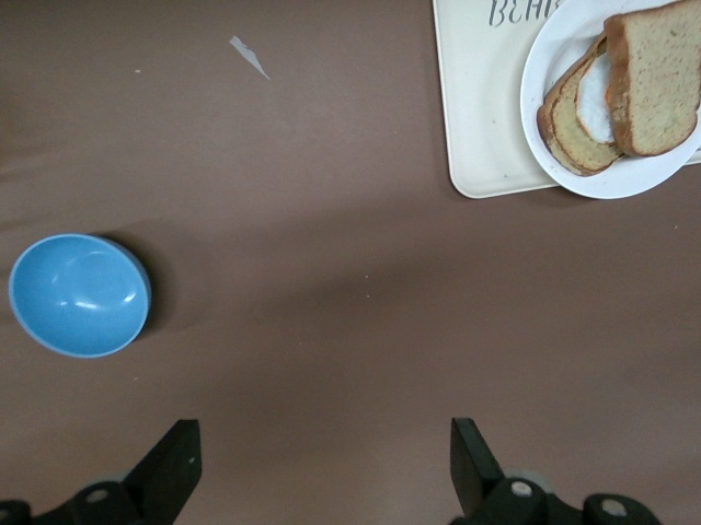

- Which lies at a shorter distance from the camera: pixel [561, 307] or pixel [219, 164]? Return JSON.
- {"answer": "pixel [219, 164]"}
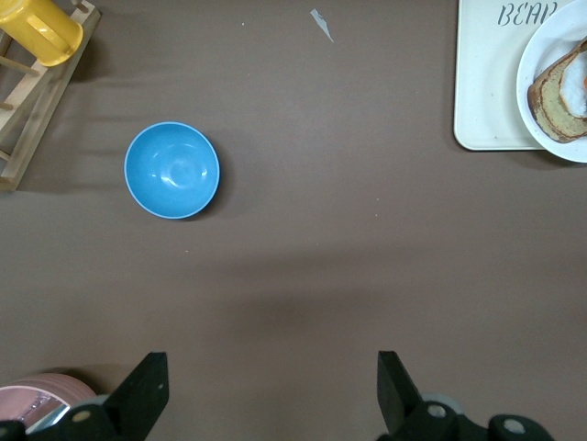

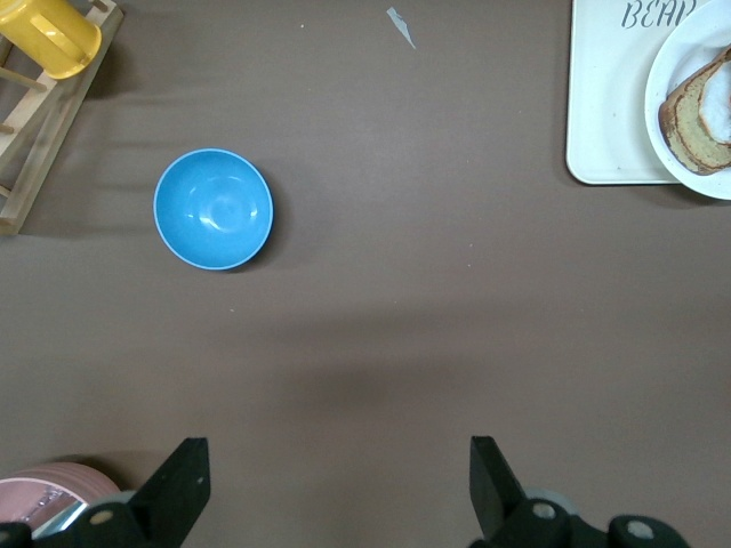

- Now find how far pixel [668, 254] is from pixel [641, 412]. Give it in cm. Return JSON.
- {"answer_cm": 20.7}
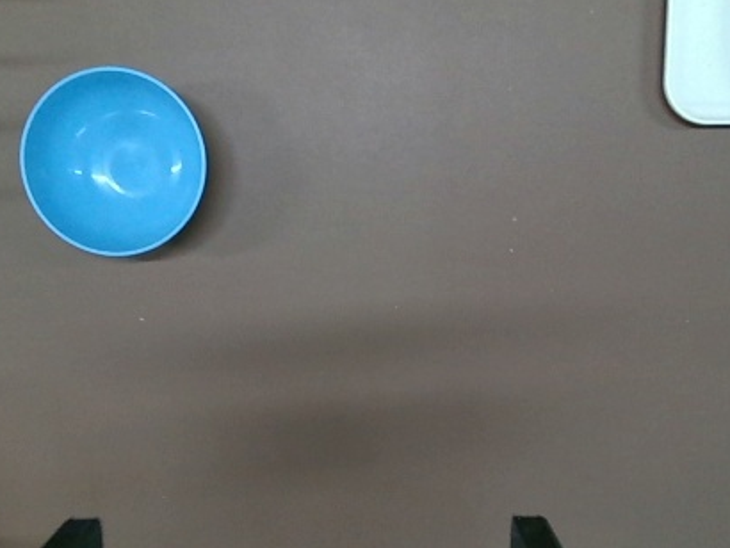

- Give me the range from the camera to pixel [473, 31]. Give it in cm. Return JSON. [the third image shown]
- {"answer_cm": 51.7}
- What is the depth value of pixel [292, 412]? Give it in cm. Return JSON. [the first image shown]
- {"answer_cm": 54.5}
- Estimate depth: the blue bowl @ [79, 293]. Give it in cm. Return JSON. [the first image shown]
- {"answer_cm": 47.5}
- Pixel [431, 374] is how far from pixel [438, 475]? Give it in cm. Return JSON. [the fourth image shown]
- {"answer_cm": 8.7}
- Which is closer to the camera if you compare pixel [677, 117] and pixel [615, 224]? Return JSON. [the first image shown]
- {"answer": "pixel [677, 117]"}
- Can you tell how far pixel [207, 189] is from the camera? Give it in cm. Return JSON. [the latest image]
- {"answer_cm": 54.6}
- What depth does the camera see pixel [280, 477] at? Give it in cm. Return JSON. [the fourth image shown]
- {"answer_cm": 57.6}
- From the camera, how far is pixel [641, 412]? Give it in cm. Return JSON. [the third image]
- {"answer_cm": 56.8}
